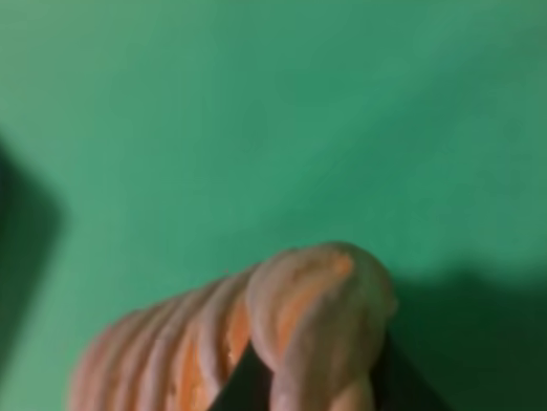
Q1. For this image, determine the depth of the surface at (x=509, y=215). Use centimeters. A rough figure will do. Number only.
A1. 15

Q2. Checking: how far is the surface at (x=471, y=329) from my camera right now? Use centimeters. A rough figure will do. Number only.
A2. 16

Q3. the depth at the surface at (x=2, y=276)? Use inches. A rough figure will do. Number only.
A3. 11

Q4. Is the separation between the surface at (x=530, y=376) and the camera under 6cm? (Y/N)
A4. N

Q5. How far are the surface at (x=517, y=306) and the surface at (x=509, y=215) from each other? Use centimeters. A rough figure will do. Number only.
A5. 2

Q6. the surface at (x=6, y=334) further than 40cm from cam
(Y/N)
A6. N

